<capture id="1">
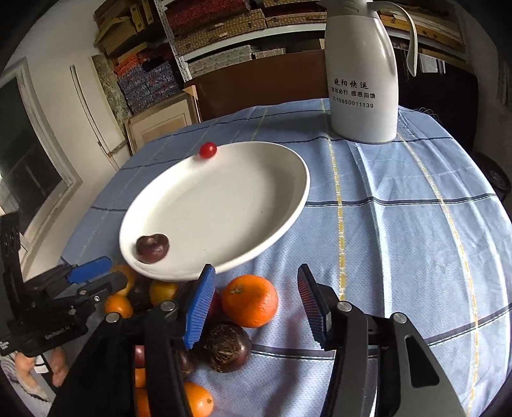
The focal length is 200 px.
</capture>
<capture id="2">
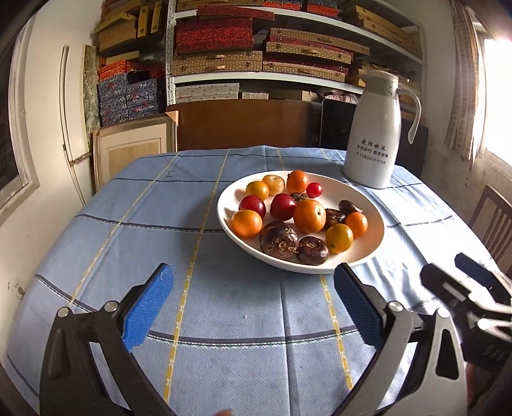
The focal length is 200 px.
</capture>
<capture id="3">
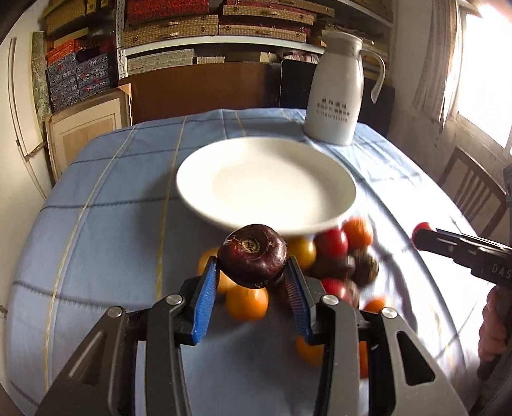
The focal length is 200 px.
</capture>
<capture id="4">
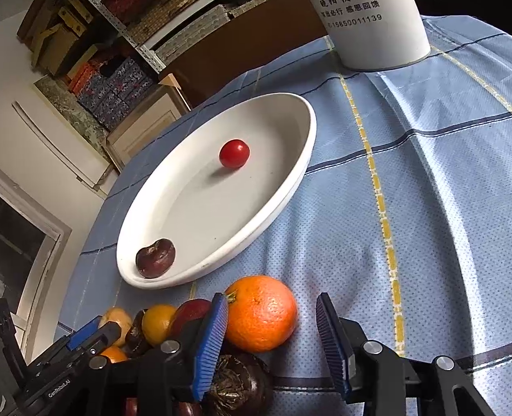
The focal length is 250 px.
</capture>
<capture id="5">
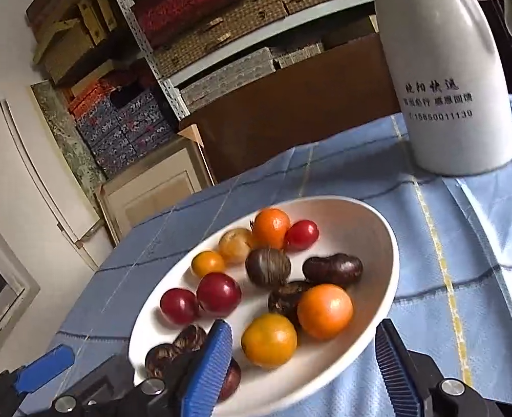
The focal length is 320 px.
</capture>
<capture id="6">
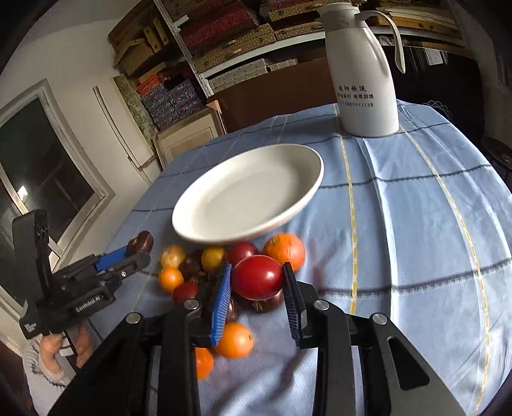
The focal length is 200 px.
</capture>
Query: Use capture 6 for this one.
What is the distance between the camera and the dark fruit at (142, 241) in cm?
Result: ~19.0cm.
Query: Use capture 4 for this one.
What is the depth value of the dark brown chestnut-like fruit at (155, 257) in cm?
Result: ~20.7cm.
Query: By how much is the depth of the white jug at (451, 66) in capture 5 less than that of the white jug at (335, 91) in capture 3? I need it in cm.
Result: 14.4cm.
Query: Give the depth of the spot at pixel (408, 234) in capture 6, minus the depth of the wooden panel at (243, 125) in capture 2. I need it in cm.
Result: -92.4cm.
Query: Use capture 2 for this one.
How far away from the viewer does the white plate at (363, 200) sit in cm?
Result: ~31.1cm.
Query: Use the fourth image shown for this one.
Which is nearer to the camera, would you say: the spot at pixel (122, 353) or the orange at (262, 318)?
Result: The orange at (262, 318).
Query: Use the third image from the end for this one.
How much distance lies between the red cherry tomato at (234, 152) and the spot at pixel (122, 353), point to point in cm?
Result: ~22.2cm.
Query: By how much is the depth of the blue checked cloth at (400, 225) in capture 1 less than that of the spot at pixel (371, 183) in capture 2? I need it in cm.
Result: 24.7cm.
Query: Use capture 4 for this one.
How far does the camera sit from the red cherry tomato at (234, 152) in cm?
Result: ~25.5cm.
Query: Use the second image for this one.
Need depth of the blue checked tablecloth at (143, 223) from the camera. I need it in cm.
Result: ~28.9cm.
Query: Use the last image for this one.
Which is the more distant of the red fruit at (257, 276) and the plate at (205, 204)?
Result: The plate.
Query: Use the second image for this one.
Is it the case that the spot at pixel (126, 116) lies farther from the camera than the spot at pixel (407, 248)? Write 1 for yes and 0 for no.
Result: 1
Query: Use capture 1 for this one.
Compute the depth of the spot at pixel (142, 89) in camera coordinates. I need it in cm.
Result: ~104.1cm.
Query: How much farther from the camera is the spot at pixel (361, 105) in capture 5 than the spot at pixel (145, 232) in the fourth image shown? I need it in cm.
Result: 74.6cm.
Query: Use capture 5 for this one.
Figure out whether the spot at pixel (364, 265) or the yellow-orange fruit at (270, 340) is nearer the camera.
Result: The yellow-orange fruit at (270, 340).
